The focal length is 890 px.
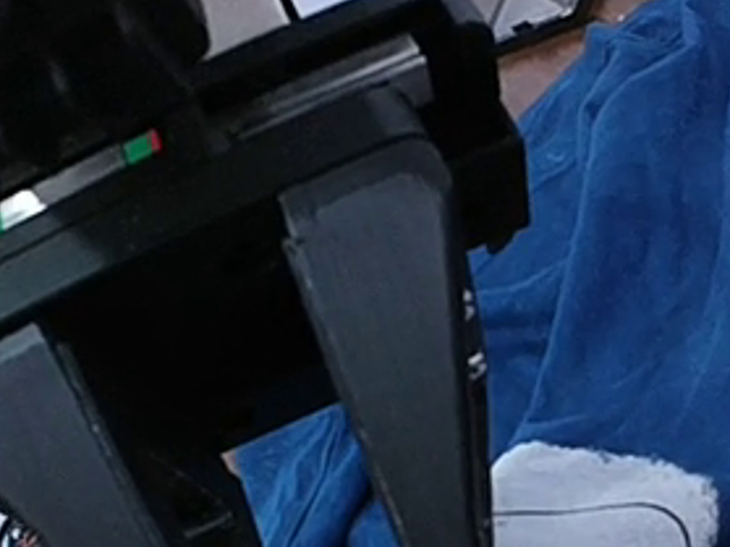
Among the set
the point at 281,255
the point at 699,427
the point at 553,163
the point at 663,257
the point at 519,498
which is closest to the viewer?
the point at 281,255

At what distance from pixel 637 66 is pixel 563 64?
0.303ft

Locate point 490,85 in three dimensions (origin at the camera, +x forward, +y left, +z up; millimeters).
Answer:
(127, -18, 28)

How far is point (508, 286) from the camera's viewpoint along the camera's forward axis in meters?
0.360

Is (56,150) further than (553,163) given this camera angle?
No

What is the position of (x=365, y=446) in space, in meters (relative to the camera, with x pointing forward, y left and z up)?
(0.100, 0.000, -0.020)

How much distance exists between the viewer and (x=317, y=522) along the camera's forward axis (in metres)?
0.331

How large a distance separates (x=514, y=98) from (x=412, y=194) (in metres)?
0.372

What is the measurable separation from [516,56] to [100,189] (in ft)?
1.331

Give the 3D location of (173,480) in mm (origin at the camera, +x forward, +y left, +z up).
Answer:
(127, 28, -30)

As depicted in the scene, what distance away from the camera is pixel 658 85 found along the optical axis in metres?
0.318

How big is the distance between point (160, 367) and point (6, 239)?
3.3cm

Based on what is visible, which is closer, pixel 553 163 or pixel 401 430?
pixel 401 430

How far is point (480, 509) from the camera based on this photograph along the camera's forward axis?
0.325 ft

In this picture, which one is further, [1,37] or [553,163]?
[553,163]

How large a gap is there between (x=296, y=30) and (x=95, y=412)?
0.057m

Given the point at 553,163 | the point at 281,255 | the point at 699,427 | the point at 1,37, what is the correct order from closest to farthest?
the point at 1,37
the point at 281,255
the point at 699,427
the point at 553,163

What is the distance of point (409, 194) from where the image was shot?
0.104 meters

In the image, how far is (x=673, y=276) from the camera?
263 mm

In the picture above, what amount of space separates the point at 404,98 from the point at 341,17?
0.58 inches

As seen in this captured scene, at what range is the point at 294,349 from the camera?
143mm

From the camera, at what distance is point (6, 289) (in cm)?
10.9

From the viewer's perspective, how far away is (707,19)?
345 millimetres
